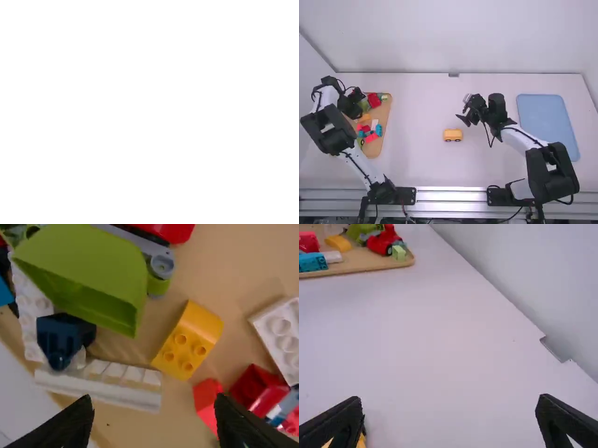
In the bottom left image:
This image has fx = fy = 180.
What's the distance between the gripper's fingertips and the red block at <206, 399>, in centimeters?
roughly 6.8 cm
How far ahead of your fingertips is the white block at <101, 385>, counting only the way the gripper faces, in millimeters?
The white block at <101, 385> is 33 mm ahead.
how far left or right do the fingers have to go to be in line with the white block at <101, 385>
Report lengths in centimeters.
Roughly 3.8 cm to the left for the white block at <101, 385>.
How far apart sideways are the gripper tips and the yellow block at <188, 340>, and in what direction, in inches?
From here, 1.0 in to the right.
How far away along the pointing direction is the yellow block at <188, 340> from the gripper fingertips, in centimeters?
About 4.7 cm along the axis.
